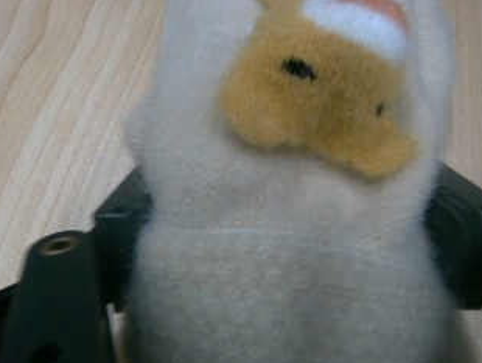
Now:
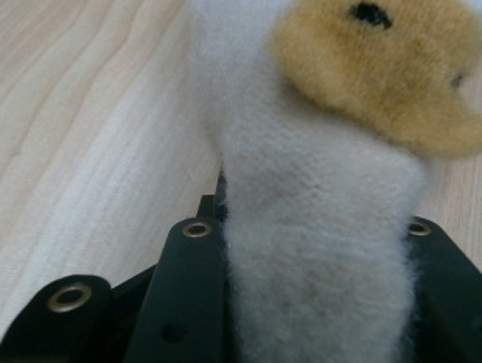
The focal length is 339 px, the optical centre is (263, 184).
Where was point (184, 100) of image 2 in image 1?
[119, 90]
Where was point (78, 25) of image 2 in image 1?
out of view
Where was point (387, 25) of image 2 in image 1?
moved
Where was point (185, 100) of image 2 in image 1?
[121, 90]
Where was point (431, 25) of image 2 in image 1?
moved
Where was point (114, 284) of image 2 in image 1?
hidden
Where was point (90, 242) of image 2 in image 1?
hidden
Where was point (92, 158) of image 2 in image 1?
[16, 181]
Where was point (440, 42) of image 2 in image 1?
moved
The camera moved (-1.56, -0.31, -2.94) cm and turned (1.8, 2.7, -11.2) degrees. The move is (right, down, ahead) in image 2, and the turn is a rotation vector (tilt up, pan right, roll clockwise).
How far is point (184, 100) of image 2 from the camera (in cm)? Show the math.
Same point in image 1: (119, 90)
Lens distortion: small
Corrected for the turn = (119, 90) rotated by (-1.8, -2.7, 11.2) degrees = (122, 72)
Disparity in x = 122 − 184 = -62 px
Pixels from centre = 122 − 263 = -141 px
Depth = (focal length × move right − pixels from centre × move ahead) ÷ disparity = (339 × (-1.56) − (-141) × (-2.94)) ÷ (-62) = (-528.84 − 414.54) ÷ (-62) = -943.38 ÷ (-62) = 15.2 cm
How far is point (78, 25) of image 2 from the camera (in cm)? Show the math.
Same point in image 1: out of view, so can't triangulate
Depth by eye ≈ 16.3 cm
